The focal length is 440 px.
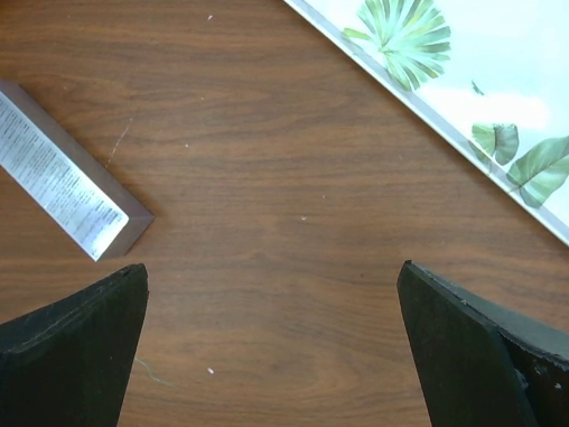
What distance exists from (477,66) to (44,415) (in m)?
0.301

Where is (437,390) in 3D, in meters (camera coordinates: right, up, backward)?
(0.040, -0.047, -0.116)

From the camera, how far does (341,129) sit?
314mm

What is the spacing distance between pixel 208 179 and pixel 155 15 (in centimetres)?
13.6

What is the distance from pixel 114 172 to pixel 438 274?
0.845 ft

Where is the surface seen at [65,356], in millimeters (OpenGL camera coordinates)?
(-47, -30, -92)

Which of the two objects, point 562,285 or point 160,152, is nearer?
point 562,285

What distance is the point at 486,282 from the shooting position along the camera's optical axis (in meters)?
0.297

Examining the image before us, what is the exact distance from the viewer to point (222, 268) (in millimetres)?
335

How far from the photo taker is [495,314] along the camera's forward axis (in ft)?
0.321

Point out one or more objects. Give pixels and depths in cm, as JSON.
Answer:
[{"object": "leaf-printed tray", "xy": [491, 67], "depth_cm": 28.8}, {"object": "counter", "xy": [278, 235], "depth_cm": 32.5}]

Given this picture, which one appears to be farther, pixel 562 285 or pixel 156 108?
pixel 156 108

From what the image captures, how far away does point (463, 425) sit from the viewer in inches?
3.94

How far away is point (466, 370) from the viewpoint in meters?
0.098

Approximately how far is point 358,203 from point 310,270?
6.0 centimetres

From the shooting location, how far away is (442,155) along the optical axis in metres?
0.301

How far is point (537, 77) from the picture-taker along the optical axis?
0.282m
